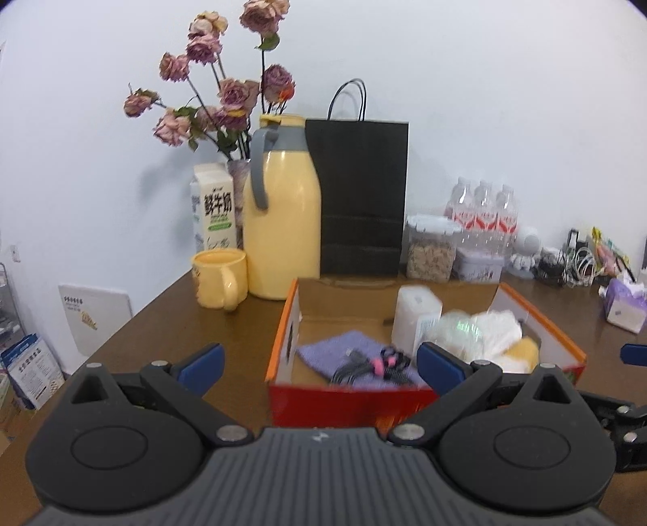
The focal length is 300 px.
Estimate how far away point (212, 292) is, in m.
0.476
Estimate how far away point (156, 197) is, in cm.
75.1
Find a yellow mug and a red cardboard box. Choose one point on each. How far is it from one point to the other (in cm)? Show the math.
Yellow mug: pixel (218, 271), depth ~ 46.0 cm
Red cardboard box: pixel (320, 309), depth ~ 45.1 cm
Offset in the image plane ~ 17.0 cm
Depth offset = 46.0 - 45.1 = 0.9 cm
Distance = sqrt(offset in the image plane**2 + depth offset**2) = sqrt(17.0**2 + 0.9**2) = 17.0 cm
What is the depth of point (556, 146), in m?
0.610
